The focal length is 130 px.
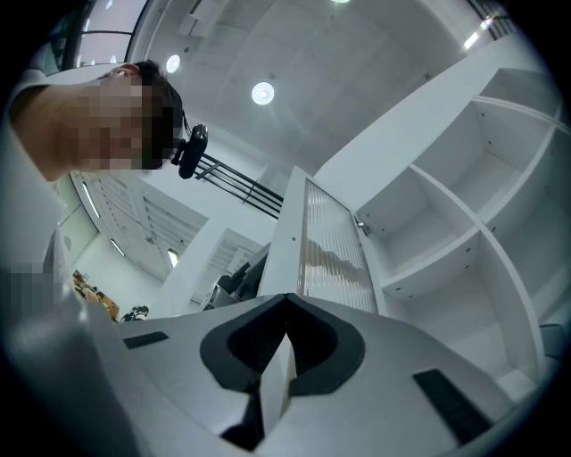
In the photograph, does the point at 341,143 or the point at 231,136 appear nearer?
the point at 231,136

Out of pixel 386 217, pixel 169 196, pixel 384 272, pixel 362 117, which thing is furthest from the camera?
pixel 362 117

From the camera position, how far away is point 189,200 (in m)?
1.30

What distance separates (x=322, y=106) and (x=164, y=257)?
5.96m

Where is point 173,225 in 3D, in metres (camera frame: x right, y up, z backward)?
(-1.913, 0.053, -1.914)

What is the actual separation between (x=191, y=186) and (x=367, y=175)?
1.87 metres

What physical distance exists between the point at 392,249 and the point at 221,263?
2.60 m

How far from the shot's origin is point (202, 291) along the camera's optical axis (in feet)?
12.65

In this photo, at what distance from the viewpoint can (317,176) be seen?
2041mm

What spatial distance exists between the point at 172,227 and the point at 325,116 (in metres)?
4.76

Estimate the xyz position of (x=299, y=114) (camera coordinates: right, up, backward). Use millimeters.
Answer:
(402, 3394, -3317)

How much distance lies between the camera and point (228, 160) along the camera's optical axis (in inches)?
113.03

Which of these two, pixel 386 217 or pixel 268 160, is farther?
pixel 268 160

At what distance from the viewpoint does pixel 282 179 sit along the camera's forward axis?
368.3 cm

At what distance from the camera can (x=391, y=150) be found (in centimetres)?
78.1

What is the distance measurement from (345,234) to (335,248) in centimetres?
8.9

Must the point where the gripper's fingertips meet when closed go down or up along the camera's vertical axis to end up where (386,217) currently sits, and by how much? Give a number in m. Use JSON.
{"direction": "up", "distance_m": 0.100}

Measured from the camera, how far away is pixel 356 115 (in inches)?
121.30

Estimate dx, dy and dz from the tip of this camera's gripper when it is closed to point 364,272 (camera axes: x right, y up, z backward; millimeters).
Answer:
(191, -50, -175)

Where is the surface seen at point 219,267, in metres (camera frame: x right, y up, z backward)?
(-1.343, -0.782, -2.502)

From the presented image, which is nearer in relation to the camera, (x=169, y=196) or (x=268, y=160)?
(x=169, y=196)

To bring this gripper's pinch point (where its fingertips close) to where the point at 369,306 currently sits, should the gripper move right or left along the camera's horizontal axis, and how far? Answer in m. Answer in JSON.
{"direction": "right", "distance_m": 0.174}

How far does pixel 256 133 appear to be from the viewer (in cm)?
377.9

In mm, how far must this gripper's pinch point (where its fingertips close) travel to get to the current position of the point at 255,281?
90

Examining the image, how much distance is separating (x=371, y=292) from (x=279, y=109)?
4.75 m

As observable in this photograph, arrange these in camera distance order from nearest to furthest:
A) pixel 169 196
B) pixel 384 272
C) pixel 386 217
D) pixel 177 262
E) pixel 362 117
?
pixel 384 272
pixel 386 217
pixel 177 262
pixel 169 196
pixel 362 117

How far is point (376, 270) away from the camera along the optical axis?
12.77 inches
